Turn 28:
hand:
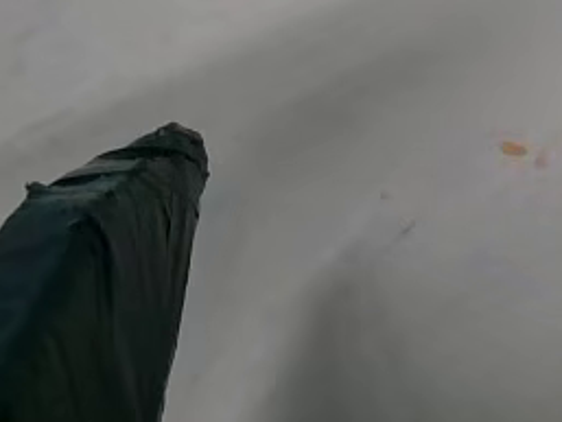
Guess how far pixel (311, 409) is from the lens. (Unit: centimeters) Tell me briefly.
Roughly 11.2cm from the viewpoint.
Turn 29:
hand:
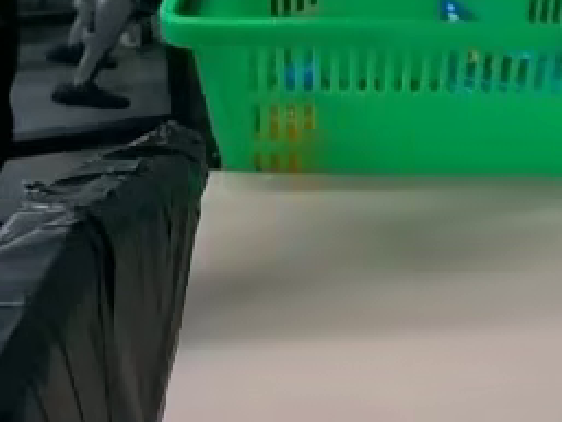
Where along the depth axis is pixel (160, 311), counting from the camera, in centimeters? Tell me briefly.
About 9.1cm.
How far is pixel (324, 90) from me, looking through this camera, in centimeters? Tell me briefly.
Roughly 60.2cm from the viewpoint.
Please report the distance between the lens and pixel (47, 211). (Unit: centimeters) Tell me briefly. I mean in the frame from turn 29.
Somewhere near 7.8cm.
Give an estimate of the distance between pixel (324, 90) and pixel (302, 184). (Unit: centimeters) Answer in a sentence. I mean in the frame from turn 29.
I'd say 6.8cm.
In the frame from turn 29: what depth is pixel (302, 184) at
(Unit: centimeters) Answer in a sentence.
That's 61.9cm.
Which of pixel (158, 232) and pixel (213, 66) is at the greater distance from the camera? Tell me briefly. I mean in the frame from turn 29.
Pixel (213, 66).
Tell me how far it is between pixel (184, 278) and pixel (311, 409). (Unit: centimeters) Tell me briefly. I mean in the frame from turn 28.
About 2.6cm, straight-line.
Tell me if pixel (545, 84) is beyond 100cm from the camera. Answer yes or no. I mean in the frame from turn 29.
no
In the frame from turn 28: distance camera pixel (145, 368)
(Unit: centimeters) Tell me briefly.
Close to 8.5cm.
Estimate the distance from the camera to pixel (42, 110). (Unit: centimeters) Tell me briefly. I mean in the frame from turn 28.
15.1cm from the camera.
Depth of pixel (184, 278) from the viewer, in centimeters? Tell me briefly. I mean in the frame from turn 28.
About 9.9cm from the camera.
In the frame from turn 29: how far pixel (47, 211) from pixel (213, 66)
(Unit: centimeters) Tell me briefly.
Around 53.5cm, point to point.
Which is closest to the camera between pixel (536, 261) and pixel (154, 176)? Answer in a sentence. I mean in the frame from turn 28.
Pixel (154, 176) is nearer.
